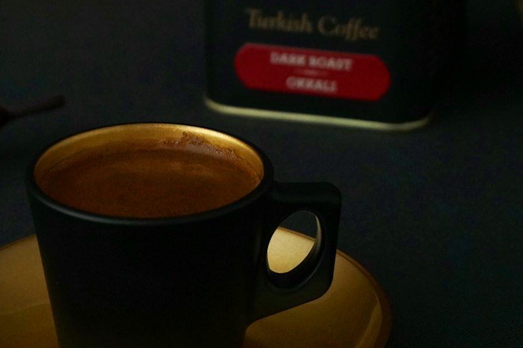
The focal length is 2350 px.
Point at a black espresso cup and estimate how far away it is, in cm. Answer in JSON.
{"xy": [166, 250], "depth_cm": 57.4}
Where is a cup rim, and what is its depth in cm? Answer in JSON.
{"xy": [147, 219], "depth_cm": 57.2}
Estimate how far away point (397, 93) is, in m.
0.795
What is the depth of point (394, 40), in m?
0.789
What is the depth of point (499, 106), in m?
0.822
